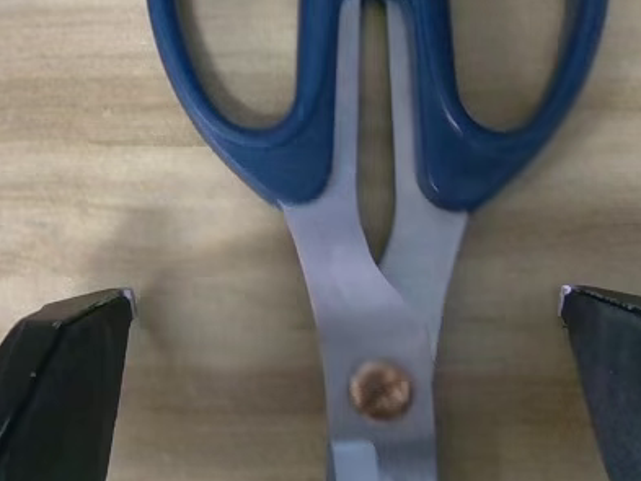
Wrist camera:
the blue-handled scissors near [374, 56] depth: 118 millimeters
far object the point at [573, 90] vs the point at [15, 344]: the point at [573, 90]
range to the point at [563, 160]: 115 millimeters
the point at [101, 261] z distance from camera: 115 millimeters
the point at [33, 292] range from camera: 114 millimeters
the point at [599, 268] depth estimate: 112 millimeters
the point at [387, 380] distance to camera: 102 millimeters
